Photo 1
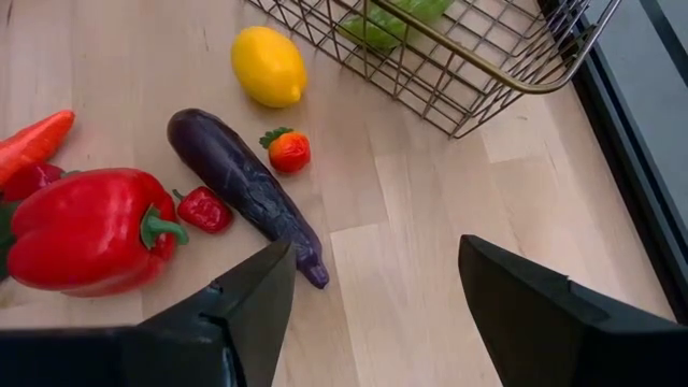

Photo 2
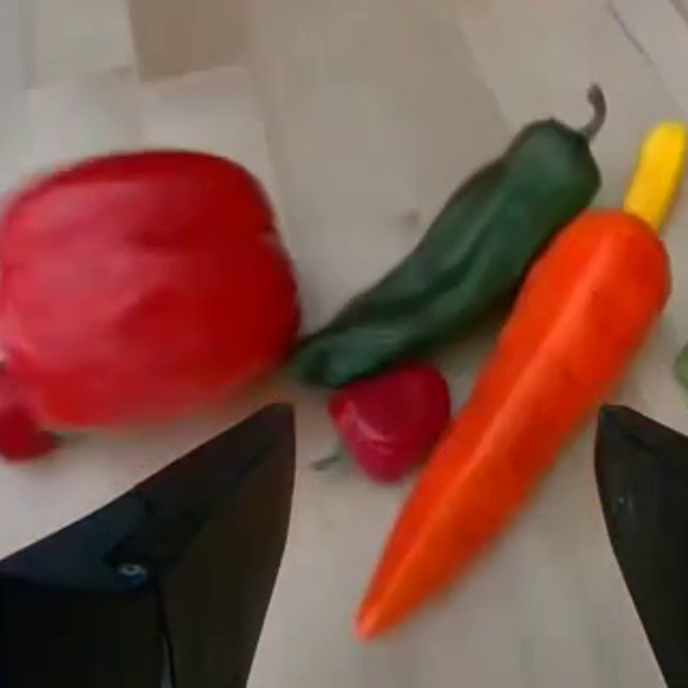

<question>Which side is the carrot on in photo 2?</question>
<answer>right</answer>
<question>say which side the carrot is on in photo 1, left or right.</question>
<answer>left</answer>
